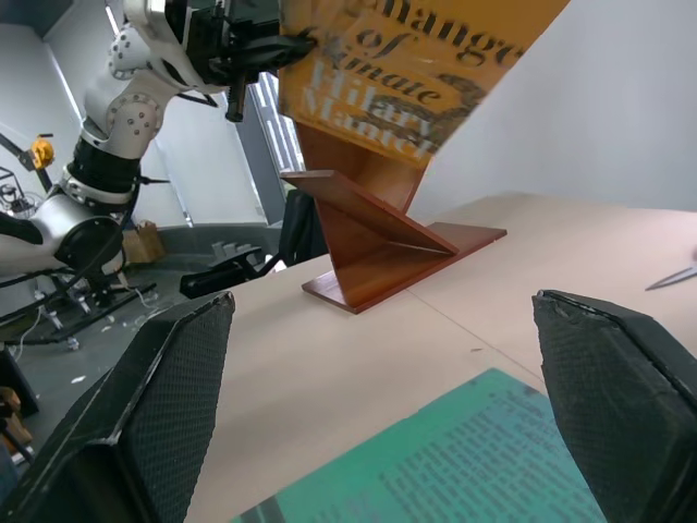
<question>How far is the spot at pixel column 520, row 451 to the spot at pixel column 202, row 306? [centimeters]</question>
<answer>23.6 cm</answer>
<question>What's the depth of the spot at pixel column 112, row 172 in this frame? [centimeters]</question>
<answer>41.4 cm</answer>
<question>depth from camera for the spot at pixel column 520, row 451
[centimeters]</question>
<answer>25.1 cm</answer>
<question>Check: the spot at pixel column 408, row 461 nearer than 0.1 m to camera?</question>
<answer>no</answer>
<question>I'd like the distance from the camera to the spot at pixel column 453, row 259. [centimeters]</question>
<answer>58.2 cm</answer>
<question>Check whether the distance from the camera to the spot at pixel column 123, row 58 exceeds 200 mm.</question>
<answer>yes</answer>
